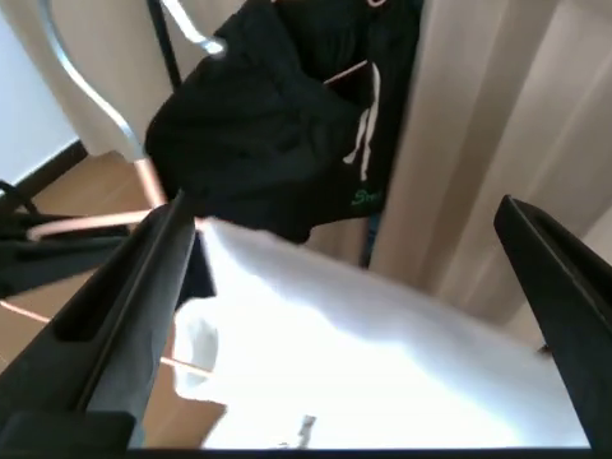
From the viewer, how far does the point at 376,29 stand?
1.707ft

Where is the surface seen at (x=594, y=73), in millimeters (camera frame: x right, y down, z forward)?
(355, -192, 492)

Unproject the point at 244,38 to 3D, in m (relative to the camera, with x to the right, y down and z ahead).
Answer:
(-0.067, -0.206, 0.443)

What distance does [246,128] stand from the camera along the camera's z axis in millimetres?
504

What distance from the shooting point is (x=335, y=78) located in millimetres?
546

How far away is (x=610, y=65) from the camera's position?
0.476 m

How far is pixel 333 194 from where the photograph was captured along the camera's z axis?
66.7 centimetres

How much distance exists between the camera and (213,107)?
1.559 feet

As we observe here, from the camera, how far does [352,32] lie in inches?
20.59

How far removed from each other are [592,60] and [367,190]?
379 mm

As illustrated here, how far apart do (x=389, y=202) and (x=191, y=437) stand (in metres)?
0.863

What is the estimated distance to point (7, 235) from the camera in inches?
8.46

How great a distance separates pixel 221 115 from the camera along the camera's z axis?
1.592 ft

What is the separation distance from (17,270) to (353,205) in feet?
1.951

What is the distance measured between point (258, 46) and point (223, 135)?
0.114 m

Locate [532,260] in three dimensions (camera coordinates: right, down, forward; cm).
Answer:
(7.1, 1.0, 12.7)
